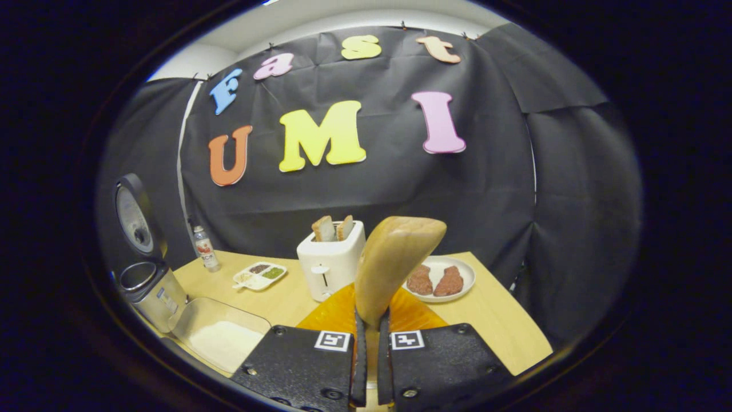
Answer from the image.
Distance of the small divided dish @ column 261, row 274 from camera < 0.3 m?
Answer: no
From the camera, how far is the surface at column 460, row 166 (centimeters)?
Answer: 60.9 cm
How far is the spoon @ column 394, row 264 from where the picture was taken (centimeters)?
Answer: 7.5 cm
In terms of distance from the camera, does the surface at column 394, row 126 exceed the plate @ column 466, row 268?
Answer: yes
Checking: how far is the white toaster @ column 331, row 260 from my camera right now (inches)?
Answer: 13.6 in
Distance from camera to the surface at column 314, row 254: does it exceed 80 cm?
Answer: no
